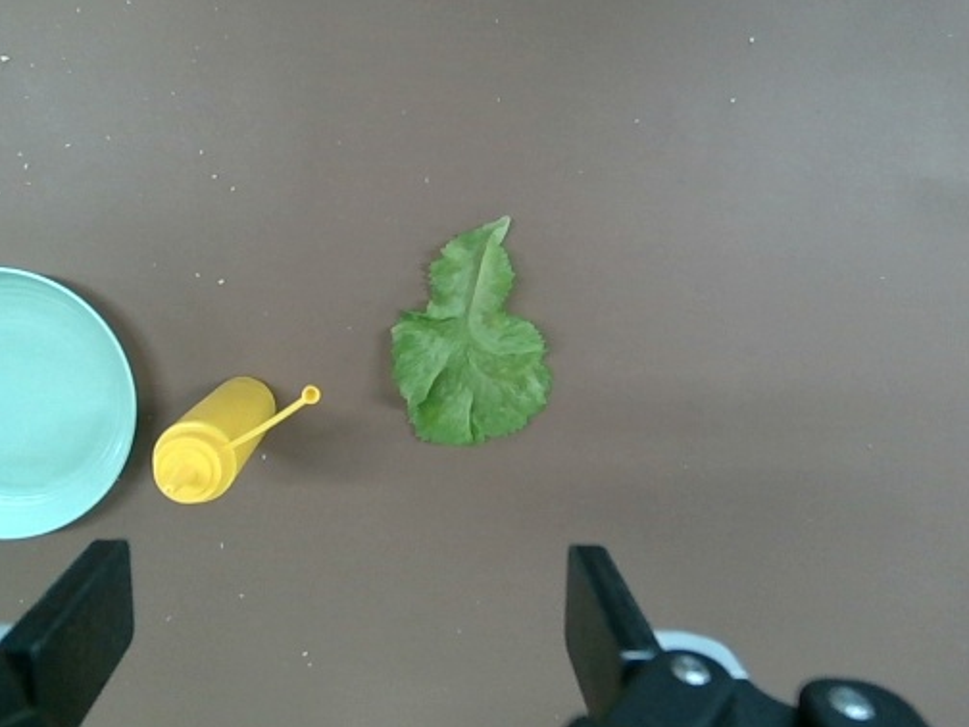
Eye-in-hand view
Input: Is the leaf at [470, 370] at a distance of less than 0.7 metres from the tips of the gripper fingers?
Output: yes
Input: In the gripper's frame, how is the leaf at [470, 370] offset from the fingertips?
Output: 0.060 metres right / 0.039 metres down / 0.367 metres forward
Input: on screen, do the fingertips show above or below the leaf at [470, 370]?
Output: below
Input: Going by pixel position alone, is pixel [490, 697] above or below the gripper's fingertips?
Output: below
